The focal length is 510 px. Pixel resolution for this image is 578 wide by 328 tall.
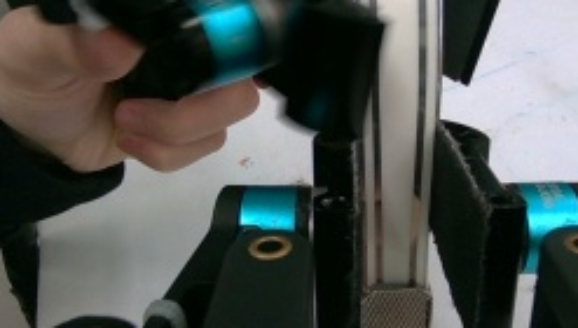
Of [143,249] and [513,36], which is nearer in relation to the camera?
[143,249]

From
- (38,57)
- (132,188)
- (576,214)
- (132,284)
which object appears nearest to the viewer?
(576,214)

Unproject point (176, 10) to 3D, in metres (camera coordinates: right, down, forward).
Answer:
(-0.022, -0.030, 0.102)

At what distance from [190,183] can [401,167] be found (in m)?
0.297

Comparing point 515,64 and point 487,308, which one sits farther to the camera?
point 515,64

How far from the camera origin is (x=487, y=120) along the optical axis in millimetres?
350

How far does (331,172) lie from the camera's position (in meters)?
0.081

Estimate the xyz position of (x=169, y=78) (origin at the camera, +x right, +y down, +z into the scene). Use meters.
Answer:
(-0.024, -0.017, 0.104)

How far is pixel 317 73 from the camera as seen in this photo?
9.4 cm

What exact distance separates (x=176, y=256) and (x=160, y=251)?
0.012 meters

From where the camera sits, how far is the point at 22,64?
16.2 centimetres

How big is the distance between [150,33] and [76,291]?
260mm

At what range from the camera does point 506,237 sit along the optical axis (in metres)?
0.072

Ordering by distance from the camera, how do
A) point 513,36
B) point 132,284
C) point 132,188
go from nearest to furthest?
point 132,284 < point 132,188 < point 513,36

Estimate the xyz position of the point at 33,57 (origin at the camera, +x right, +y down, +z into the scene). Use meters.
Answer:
(-0.075, -0.032, 0.157)

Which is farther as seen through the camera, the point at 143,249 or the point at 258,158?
the point at 258,158

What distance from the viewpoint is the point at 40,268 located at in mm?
342

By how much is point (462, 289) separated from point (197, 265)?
4.2 centimetres

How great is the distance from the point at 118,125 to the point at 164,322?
132 millimetres

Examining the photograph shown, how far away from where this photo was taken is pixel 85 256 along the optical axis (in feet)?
1.120

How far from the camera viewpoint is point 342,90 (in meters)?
0.091

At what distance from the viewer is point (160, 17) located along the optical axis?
0.103 meters
